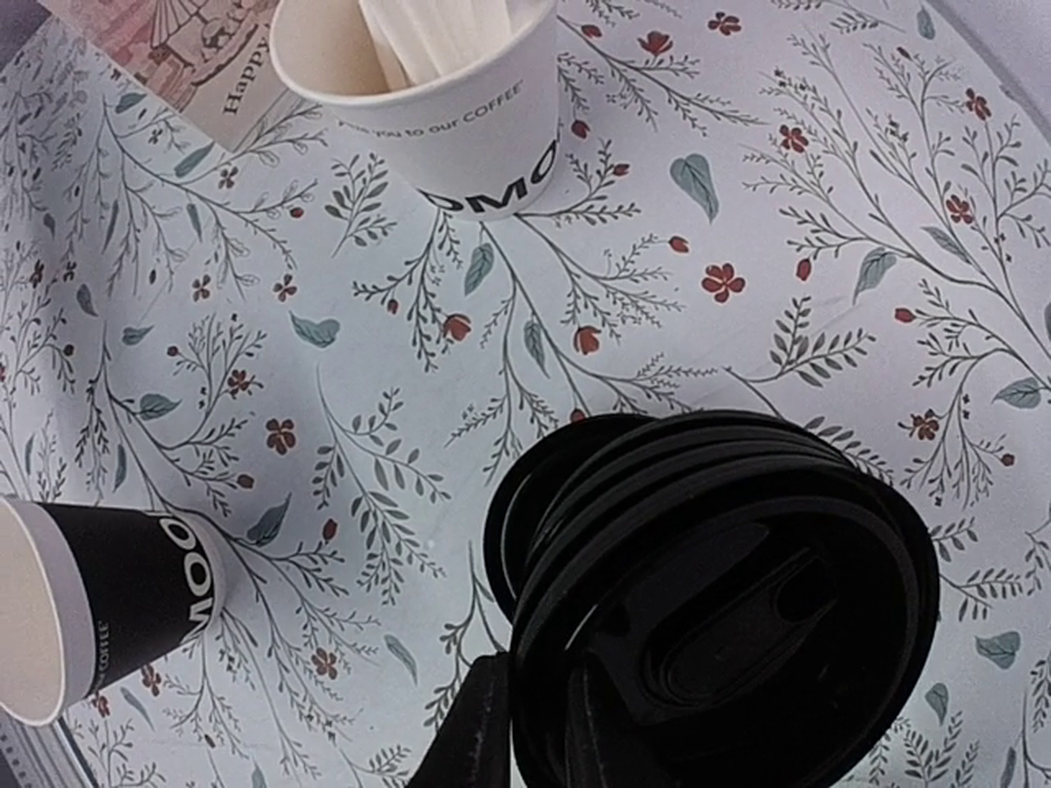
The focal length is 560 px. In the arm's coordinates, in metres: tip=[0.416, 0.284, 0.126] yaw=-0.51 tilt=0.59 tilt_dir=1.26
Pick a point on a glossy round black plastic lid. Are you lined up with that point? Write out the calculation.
Glossy round black plastic lid: pixel (739, 581)
Spot straight below the gripper: (574, 565)
Offset right in the image ≈ 0.041 m
Offset up in the image ≈ 0.014 m (measured parallel to the ground, though from here the point appears below the landing spot)
Image right, in the arm's axes = (cos(yaw), sin(yaw)) = (cos(-0.51), sin(-0.51)) = (0.873, -0.488)
Image up, in the arm's axes = (-sin(yaw), cos(yaw)) = (0.488, 0.873)
Move = offset right × image right + offset up × image up = 0.041 × (0.873, -0.488) + 0.014 × (0.488, 0.873) = (0.043, -0.008) m
Target = tip + move = (0.416, 0.284) + (0.043, -0.008) = (0.459, 0.276) m
Distance to move = √(0.043² + (-0.008)²) = 0.044 m
Lined up (within 0.02 m)? 0.044 ≥ 0.02, so no
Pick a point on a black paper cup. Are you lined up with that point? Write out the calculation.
Black paper cup: pixel (107, 590)
Spot straight below the gripper: (574, 565)
Offset right in the image ≈ -0.155 m
Offset up in the image ≈ -0.007 m
Image right, in the arm's axes = (cos(yaw), sin(yaw)) = (cos(-0.51), sin(-0.51)) = (0.873, -0.488)
Image up, in the arm's axes = (-sin(yaw), cos(yaw)) = (0.488, 0.873)
Move = offset right × image right + offset up × image up = -0.155 × (0.873, -0.488) + (-0.007) × (0.488, 0.873) = (-0.139, 0.070) m
Target = tip + move = (0.416, 0.284) + (-0.139, 0.070) = (0.277, 0.354) m
Distance to move = √((-0.139)² + 0.070²) = 0.156 m
Lined up (within 0.02 m)? 0.156 ≥ 0.02, so no
